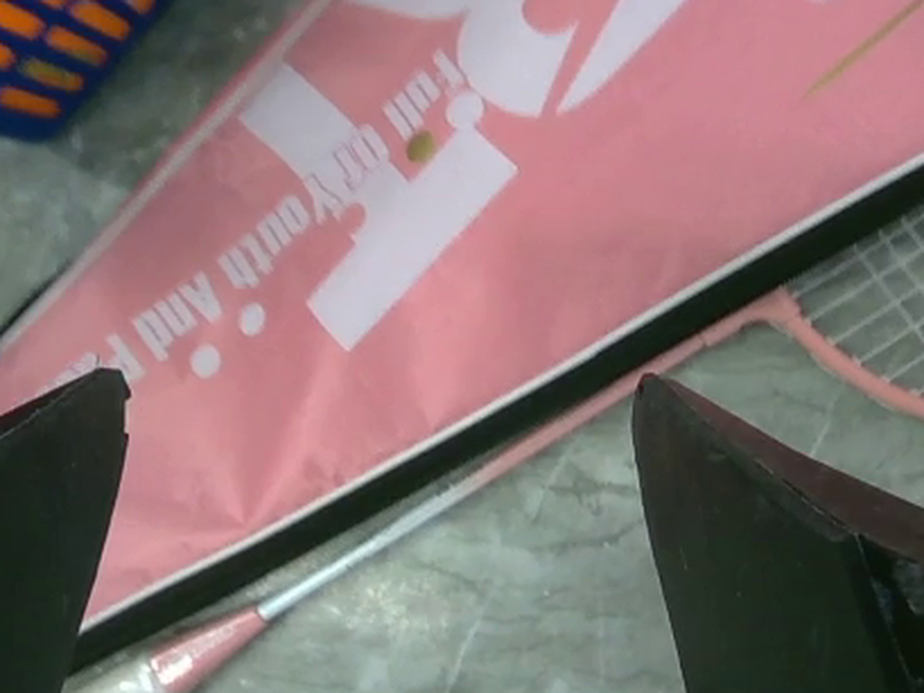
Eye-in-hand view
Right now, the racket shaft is eighteen centimetres from the gripper tips.
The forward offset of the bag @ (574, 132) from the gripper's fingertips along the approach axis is fourteen centimetres.
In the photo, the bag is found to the right of the gripper.
